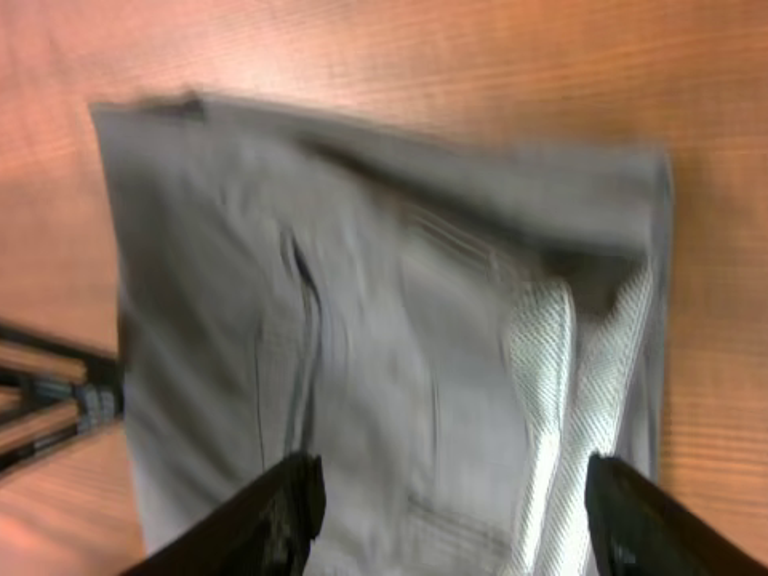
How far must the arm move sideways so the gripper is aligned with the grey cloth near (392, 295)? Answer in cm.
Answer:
left: 2.8 centimeters
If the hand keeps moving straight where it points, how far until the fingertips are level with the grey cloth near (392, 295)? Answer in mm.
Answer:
138 millimeters
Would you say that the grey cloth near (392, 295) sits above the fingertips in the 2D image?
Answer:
yes
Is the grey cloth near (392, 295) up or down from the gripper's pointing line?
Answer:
down
